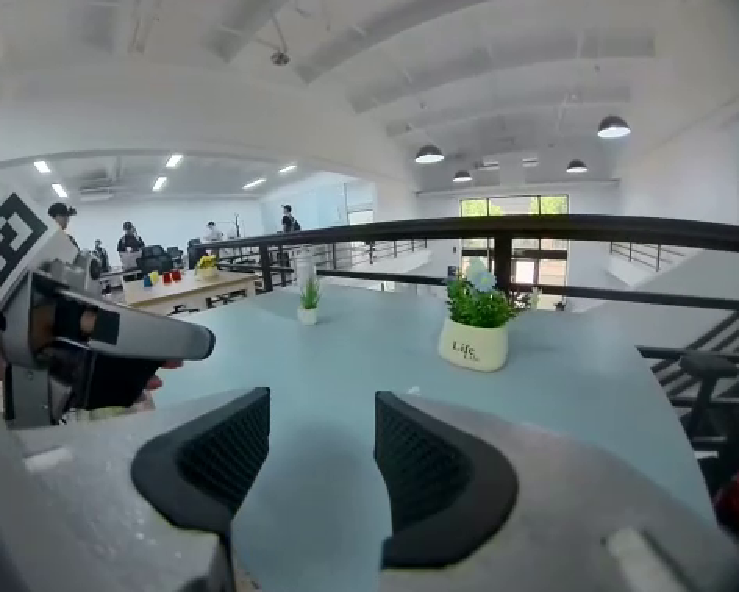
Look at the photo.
distance camera the plant pot at (472,345)
Reply in plain English.
Answer: Depth: 0.40 metres.
distance camera point (516,308)
Reply in plain English.
Answer: Depth: 0.37 metres.
distance camera point (303,466)
Reply in plain English.
Answer: Depth: 0.23 metres.
distance camera point (405,169)
Reply in plain English.
Answer: Depth: 5.44 metres.
distance camera point (285,86)
Reply in plain English.
Answer: Depth: 2.70 metres.
distance camera point (463,124)
Reply in plain English.
Answer: Depth: 4.21 metres.
